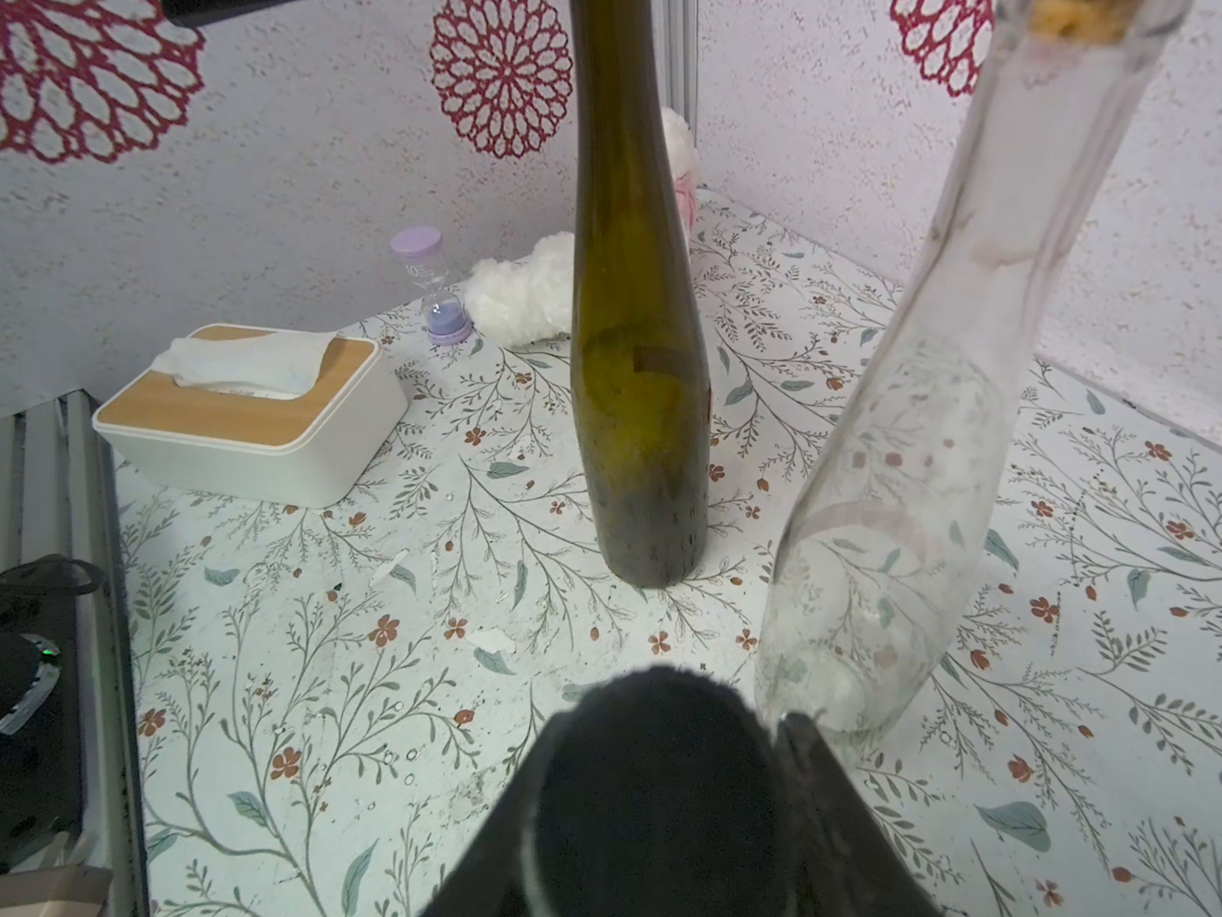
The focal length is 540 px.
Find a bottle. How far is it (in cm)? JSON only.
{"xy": [639, 360], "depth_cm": 25.1}
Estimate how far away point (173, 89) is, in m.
0.465
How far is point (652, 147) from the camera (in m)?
0.207
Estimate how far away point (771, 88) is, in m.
0.675
